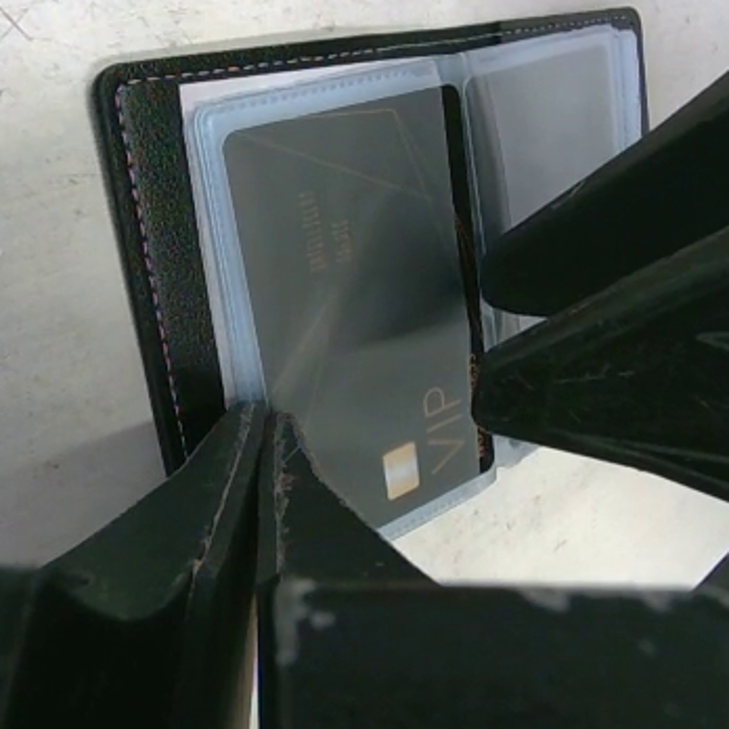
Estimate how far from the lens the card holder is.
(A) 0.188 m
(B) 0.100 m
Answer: A
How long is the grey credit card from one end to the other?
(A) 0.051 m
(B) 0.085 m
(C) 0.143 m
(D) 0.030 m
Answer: B
